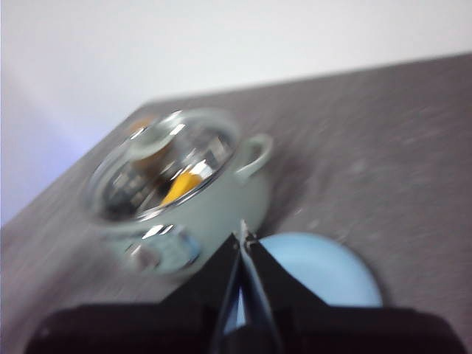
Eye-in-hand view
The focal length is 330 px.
From fingertips to the plate at (318,268), what's the distance?
A: 284 mm
B: 487 mm
=> A
